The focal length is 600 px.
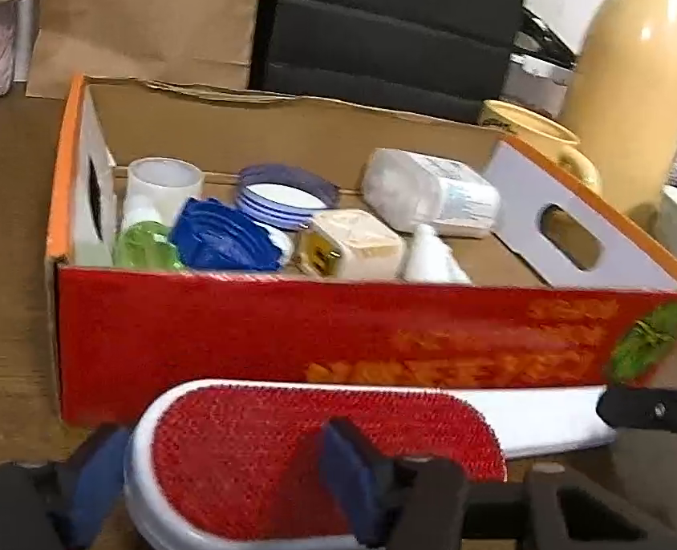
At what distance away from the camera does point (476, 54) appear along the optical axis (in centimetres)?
56.4

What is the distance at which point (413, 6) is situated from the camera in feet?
1.710

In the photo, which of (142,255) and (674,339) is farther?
(674,339)

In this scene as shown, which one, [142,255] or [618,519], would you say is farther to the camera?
[142,255]

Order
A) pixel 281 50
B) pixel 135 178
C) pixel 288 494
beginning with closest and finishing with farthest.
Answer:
pixel 288 494, pixel 135 178, pixel 281 50

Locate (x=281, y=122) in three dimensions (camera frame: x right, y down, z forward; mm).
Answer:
(-37, -103, 394)

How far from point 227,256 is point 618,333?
0.630 feet

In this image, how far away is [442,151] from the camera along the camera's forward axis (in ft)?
1.471

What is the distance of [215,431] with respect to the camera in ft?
0.494

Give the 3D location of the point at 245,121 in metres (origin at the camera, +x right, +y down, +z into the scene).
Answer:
(-0.060, -0.102, 0.385)

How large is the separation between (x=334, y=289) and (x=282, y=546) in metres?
0.083

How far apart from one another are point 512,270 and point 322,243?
0.536 feet

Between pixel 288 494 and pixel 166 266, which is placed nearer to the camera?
pixel 288 494

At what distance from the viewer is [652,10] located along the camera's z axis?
0.485 meters

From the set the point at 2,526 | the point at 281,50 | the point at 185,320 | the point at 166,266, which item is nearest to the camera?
the point at 2,526

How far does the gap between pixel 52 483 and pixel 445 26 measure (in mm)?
549

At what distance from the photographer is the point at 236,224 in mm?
276

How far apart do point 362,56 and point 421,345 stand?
1.265 ft

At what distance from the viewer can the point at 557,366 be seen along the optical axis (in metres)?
0.267

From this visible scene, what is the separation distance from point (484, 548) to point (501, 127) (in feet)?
1.271

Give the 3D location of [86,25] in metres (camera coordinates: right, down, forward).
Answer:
(-0.222, -0.232, 0.479)

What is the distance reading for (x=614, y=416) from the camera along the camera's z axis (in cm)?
21.2

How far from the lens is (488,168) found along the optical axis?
18.51 inches
